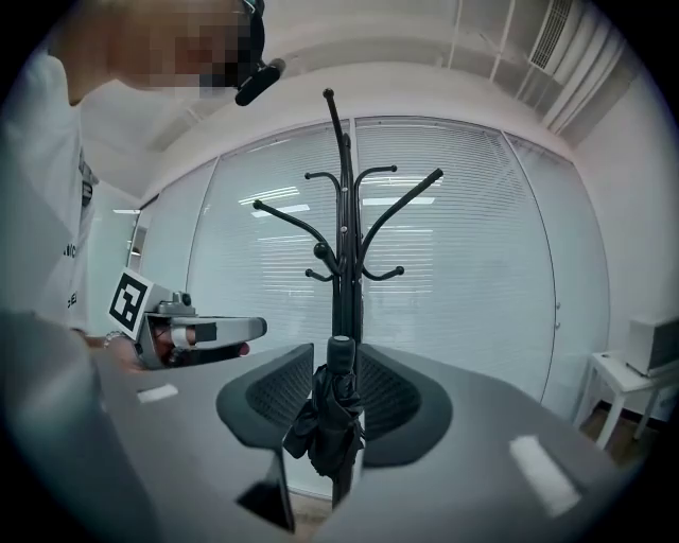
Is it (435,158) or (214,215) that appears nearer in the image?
(435,158)

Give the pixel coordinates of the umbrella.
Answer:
[334,420]

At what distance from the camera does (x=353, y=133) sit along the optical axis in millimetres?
955

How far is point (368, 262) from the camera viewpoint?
0.779 meters

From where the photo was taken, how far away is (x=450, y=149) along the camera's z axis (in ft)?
2.653

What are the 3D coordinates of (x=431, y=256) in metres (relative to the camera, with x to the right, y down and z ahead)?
(0.448, -0.060, 0.721)

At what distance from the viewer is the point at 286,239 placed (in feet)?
2.945

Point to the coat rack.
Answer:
[342, 232]

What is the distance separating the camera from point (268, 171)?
1.043m

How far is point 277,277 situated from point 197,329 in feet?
2.509

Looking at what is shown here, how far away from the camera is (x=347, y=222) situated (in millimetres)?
325

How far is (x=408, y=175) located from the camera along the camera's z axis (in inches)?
32.32

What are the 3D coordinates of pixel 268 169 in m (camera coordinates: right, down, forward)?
(-0.537, -0.756, 1.049)

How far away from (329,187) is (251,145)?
1020 mm

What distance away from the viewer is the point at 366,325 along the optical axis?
28.64 inches

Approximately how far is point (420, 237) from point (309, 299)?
652 mm

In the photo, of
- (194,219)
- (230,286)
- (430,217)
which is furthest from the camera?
(194,219)

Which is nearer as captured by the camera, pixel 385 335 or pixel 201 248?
pixel 385 335

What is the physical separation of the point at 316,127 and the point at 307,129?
0.082 meters
